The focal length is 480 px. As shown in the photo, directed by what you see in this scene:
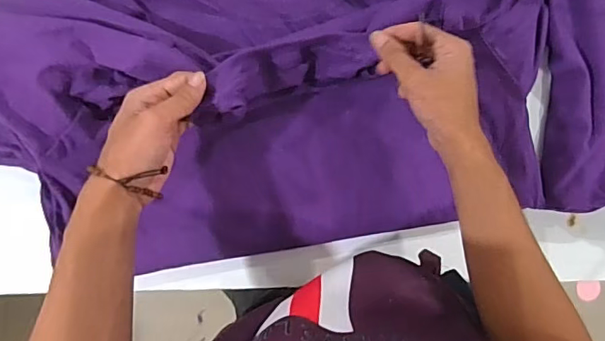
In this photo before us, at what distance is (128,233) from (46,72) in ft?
0.592

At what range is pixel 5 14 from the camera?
51.0 centimetres

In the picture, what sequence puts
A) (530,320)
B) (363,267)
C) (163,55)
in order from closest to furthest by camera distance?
1. (530,320)
2. (363,267)
3. (163,55)

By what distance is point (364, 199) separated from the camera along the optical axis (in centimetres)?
54.2

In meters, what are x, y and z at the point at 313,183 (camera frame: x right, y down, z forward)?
(0.016, 0.013, 0.549)

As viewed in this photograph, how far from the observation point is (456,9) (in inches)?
19.31

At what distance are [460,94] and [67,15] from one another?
0.384 m

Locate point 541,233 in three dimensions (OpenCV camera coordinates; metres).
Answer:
(0.294, 0.079, 0.558)

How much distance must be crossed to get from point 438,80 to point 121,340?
32.9 centimetres

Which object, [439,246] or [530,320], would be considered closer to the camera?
[530,320]

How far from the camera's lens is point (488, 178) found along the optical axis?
0.406 meters

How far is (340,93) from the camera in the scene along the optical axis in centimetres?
53.9

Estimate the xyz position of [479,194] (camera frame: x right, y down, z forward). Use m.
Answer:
(0.158, 0.022, 0.411)

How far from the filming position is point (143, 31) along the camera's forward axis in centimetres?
51.6

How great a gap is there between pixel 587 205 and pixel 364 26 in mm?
331

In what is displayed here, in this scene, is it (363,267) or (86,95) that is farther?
(86,95)

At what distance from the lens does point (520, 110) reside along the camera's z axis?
1.698 feet

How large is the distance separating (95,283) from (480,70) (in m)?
0.416

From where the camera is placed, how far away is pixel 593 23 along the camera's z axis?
525 millimetres

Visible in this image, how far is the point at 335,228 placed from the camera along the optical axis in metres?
0.545

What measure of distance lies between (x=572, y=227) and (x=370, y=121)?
0.928ft

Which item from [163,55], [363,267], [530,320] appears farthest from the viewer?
[163,55]
